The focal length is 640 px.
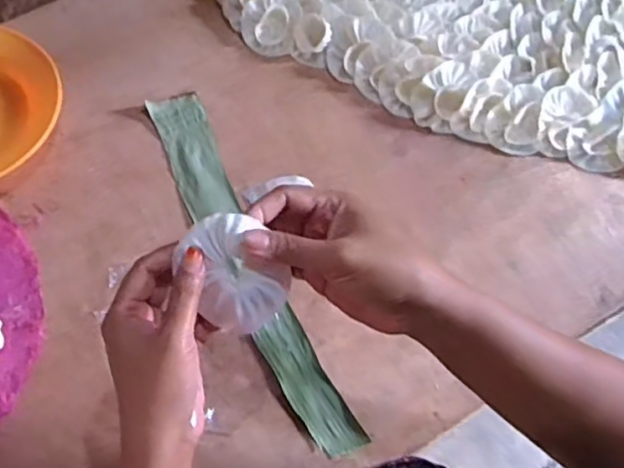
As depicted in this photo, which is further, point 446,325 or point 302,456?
point 302,456

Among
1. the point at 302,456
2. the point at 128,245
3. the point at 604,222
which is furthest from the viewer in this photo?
the point at 604,222

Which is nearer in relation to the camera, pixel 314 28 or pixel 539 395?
pixel 539 395

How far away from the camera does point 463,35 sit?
0.733 m

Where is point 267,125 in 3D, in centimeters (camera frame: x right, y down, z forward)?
(-4.9, -11.8, 70.0)

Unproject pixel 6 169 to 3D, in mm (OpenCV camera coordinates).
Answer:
(-319, -68, 645)

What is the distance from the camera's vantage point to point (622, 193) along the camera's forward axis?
695 mm

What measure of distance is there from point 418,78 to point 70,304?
1.414 ft

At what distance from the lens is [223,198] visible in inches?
25.80

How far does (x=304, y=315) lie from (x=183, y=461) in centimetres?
24.7

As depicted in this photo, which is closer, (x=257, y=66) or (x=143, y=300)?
(x=143, y=300)

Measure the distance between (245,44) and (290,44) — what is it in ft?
0.176

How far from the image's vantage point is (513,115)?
704 mm

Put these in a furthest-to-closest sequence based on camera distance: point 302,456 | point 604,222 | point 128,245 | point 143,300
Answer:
point 604,222, point 128,245, point 302,456, point 143,300

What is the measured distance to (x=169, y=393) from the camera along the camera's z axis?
364 mm

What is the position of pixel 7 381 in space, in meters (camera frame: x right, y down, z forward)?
(-0.271, 0.131, 0.543)

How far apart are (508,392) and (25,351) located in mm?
409

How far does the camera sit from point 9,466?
1.685 ft

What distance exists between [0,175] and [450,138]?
0.478m

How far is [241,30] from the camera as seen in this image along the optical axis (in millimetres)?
752

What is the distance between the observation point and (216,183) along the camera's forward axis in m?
0.662

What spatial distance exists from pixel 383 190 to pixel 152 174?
0.241m

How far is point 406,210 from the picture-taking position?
664mm
